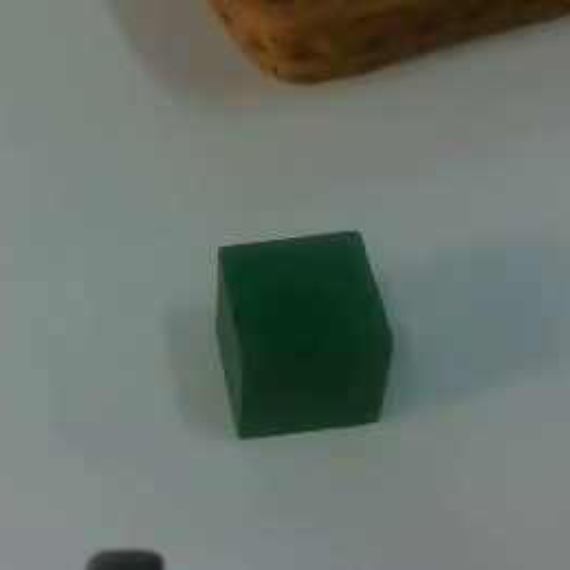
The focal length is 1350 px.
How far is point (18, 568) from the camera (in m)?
0.434
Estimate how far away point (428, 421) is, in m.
0.465
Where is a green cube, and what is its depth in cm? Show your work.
Pixel: (302, 318)
Endpoints: (293, 240), (315, 428)
Apparent span = √((315 - 293)² + (428 - 240)²) = 189 px
Real span ≈ 6.4 cm
Distance = focal length · real span / apparent span = 1350 · 6.4 / 189 = 45.7 cm
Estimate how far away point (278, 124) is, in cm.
56.1
